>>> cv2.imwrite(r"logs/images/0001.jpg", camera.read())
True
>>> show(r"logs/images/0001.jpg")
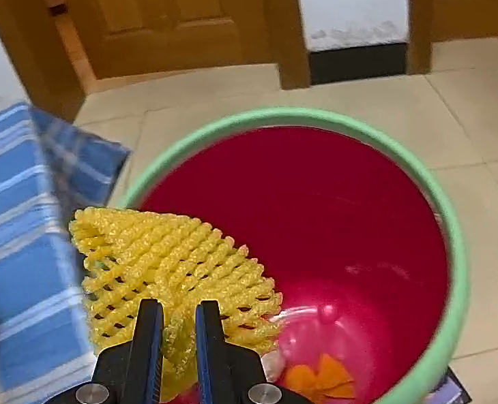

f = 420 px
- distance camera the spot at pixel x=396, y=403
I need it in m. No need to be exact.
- Approx. 0.17 m.
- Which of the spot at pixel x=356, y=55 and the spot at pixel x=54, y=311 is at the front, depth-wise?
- The spot at pixel x=54, y=311.
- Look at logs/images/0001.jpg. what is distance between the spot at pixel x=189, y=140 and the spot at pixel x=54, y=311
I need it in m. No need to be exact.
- Approx. 0.16 m.
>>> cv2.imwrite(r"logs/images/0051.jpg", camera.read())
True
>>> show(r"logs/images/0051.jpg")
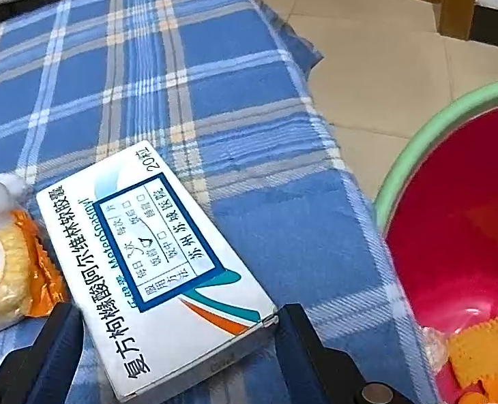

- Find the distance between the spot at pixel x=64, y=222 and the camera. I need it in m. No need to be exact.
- Approx. 0.14 m.
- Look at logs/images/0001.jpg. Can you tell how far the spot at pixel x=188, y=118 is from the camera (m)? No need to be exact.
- Approx. 1.37 m.
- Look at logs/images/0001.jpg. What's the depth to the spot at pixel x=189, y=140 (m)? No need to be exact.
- Approx. 0.32 m.
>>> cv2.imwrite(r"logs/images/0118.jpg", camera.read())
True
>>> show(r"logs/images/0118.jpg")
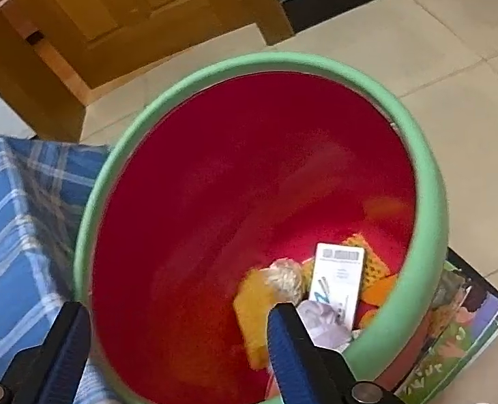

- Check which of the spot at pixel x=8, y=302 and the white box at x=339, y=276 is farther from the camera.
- The white box at x=339, y=276.
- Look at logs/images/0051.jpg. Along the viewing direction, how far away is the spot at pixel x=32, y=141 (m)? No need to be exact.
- Approx. 0.21 m.
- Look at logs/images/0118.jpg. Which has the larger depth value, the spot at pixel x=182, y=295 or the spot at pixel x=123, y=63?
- The spot at pixel x=123, y=63.
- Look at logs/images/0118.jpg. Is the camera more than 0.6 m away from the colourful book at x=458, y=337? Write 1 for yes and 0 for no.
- 0
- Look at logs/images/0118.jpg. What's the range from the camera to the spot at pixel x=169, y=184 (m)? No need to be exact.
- Approx. 0.34 m.
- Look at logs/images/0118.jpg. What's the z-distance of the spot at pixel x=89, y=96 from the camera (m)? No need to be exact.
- Approx. 1.69 m.
